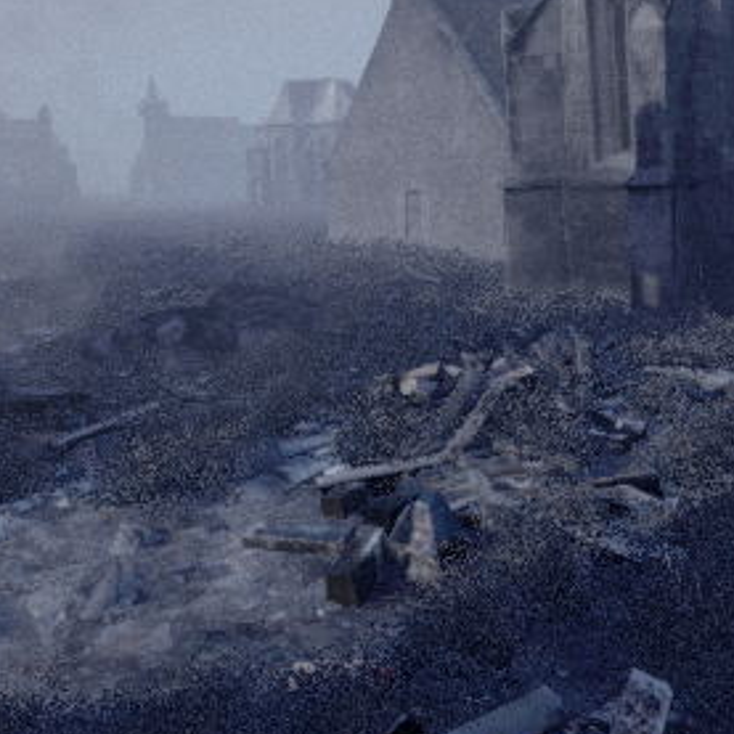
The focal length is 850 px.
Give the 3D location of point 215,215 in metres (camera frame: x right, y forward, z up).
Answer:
(-11.21, 63.90, 11.71)

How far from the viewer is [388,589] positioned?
19.1 ft

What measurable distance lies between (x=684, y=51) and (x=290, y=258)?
1770 cm

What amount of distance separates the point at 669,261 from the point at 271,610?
8.65 meters

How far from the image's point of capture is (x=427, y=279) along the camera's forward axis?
18499mm

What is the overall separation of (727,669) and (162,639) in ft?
10.2

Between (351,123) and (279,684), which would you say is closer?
(279,684)

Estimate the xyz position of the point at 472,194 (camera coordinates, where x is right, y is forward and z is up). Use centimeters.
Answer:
(308, 2374, 502)

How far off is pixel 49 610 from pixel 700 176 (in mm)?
10827

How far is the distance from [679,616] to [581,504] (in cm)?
192

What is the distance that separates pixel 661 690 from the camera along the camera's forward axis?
3.68 meters

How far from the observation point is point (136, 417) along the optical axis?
9.48 m

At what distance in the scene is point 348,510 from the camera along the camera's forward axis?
692cm

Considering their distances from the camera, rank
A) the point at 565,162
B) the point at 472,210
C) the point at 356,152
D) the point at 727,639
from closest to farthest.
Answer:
the point at 727,639 < the point at 565,162 < the point at 472,210 < the point at 356,152

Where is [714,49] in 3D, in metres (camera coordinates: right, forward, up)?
(5.39, 12.07, 4.91)

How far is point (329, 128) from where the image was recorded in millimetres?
77428

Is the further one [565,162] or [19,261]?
[19,261]

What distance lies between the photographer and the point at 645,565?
510 centimetres

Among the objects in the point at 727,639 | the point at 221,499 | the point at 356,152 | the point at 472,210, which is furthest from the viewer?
the point at 356,152

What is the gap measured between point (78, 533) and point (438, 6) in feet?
73.2

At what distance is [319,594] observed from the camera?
5.73m

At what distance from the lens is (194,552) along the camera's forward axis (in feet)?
21.2

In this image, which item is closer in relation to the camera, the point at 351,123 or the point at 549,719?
the point at 549,719
